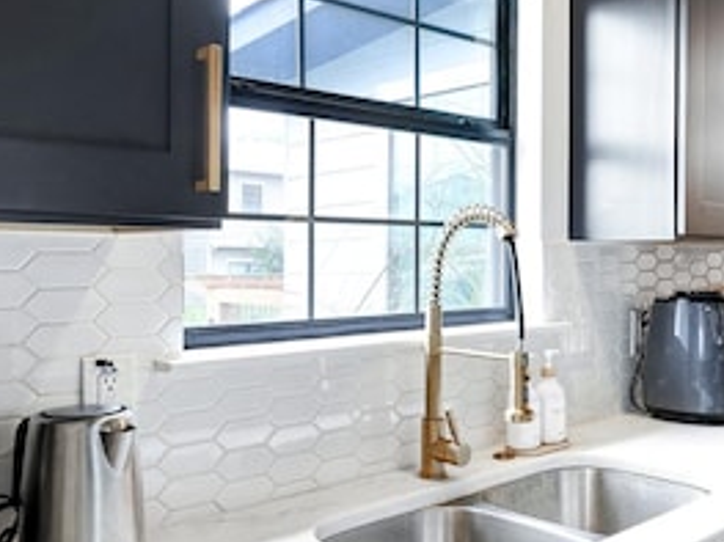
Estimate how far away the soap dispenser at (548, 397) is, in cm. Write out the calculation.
Opposite edges: (545, 350), (563, 444)
Real size: about 21.1 cm
Apparent size = sqrt((563 - 545)^2 + (444 - 350)^2) = 96 px
Focal length: about 840 px
Distance from the camera = focal length * real size / apparent size = 840 * 21.1 / 96 = 184.6 cm
